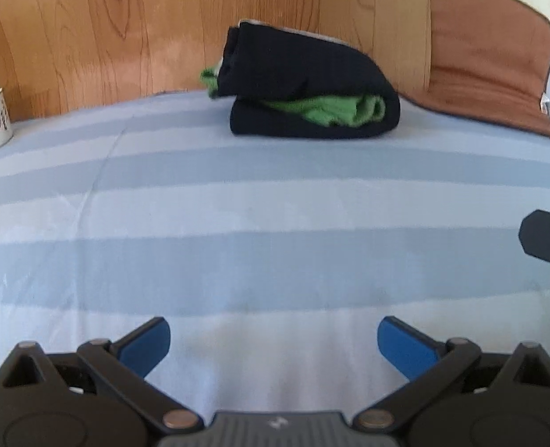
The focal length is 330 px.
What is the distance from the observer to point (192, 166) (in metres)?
0.273

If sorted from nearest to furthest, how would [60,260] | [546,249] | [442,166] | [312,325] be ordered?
[546,249] → [312,325] → [60,260] → [442,166]

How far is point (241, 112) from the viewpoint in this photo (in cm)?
29.6

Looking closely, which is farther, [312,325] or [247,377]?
[312,325]

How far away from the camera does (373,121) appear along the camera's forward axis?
1.001 ft

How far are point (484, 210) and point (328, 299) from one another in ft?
0.529

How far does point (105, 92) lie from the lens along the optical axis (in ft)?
1.487

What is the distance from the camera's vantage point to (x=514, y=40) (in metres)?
0.411

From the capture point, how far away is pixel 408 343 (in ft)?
0.344

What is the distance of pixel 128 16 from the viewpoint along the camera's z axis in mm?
385

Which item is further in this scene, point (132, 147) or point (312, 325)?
point (132, 147)

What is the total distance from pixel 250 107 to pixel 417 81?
31.6 centimetres

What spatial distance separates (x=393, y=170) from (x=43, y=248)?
0.937 feet

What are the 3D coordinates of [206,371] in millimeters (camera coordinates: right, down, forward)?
(-32, 67, 138)

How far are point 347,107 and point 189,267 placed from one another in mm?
207

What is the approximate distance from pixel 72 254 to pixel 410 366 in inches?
8.29

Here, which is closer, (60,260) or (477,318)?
(477,318)

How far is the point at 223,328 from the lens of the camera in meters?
0.156

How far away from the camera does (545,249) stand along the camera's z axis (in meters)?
0.092

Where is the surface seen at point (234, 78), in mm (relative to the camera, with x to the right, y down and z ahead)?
(-38, -137, 288)

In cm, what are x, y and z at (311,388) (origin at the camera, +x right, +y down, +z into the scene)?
(1.6, 7.3, 13.2)

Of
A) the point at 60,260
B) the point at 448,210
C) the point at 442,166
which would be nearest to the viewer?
the point at 60,260

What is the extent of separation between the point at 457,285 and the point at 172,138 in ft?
0.941
